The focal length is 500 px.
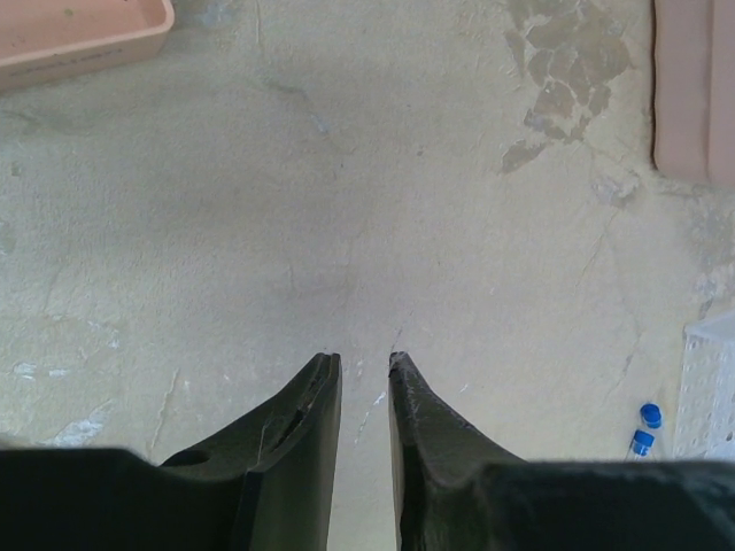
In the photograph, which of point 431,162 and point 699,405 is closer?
point 431,162

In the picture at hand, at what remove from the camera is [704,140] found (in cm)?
27.4

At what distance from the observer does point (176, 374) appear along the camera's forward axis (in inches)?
8.26

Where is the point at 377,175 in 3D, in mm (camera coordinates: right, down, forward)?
(5, -47, 232)

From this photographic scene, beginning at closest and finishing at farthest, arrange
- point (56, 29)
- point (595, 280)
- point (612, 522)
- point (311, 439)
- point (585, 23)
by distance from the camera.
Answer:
point (612, 522) → point (311, 439) → point (56, 29) → point (585, 23) → point (595, 280)

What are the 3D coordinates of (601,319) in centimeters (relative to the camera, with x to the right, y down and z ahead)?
(16.0, 3.0, 32.9)

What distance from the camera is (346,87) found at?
0.22 m

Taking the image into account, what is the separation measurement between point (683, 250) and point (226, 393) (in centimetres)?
33.5

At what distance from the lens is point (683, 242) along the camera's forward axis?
0.35m

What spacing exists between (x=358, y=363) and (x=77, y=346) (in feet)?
0.40

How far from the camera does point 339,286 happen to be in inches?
9.26

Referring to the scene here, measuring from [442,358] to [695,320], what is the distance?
0.25m

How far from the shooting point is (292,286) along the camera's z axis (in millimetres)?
225

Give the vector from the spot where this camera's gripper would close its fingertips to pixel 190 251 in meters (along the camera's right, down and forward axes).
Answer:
(-0.071, -0.036, 0.054)

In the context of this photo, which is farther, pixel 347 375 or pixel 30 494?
pixel 347 375

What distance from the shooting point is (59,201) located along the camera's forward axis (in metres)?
0.18

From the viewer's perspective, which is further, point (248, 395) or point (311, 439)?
point (248, 395)

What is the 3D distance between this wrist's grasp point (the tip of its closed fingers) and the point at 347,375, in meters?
0.10

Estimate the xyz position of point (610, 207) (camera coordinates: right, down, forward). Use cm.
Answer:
(15.6, -4.4, 30.9)

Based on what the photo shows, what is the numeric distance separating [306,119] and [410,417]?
0.16 meters

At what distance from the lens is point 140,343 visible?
0.20 m

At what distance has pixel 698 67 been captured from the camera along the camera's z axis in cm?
26.4

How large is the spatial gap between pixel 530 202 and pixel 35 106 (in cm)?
23.2

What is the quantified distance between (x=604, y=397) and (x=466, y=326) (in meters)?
0.15

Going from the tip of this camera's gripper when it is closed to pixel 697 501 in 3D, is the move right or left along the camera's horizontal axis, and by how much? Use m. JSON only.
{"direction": "right", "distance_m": 0.022}

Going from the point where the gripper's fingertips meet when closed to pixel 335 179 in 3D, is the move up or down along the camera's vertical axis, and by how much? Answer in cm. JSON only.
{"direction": "up", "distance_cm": 6.9}

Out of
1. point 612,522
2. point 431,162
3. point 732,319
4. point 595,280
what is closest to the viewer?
point 612,522
